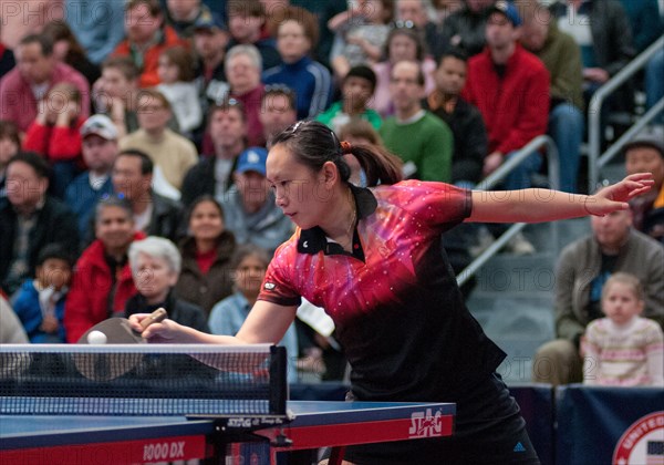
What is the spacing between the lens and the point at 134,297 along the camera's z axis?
15953 mm

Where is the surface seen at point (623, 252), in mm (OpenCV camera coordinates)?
(1962, 138, 16781)

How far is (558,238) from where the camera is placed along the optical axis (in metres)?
19.8

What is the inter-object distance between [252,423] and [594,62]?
53.5 ft

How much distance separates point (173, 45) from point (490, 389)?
574 inches

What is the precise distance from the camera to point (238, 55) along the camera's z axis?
21.5 metres

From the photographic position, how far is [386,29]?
22.5 meters

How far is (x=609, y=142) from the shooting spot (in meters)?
22.1

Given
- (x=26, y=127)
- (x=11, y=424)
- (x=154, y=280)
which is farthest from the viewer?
(x=26, y=127)

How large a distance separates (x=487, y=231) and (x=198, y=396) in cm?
1215

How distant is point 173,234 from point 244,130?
1.49m

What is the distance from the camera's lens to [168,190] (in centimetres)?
2019

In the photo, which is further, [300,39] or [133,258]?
[300,39]

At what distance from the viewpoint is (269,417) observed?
6.90 meters

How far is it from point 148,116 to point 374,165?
12.0m

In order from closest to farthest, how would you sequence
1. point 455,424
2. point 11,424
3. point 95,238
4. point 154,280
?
point 11,424, point 455,424, point 154,280, point 95,238

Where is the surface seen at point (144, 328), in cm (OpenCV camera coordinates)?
(-60, 31, 803)

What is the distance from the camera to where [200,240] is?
17875 millimetres

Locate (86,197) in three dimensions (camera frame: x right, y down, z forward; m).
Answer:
(-2.03, -0.29, 20.66)

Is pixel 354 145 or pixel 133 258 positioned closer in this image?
pixel 354 145

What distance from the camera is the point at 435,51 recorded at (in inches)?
877

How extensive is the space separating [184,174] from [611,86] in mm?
3594

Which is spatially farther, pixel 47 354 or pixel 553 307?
pixel 553 307
